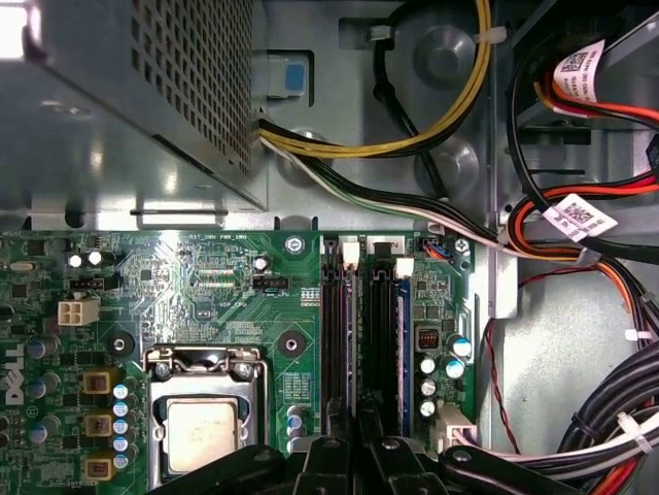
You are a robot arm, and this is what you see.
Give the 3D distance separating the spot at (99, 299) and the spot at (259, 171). About 9.0 cm
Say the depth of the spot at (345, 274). About 16.2 cm
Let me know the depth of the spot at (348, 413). About 14.6 cm
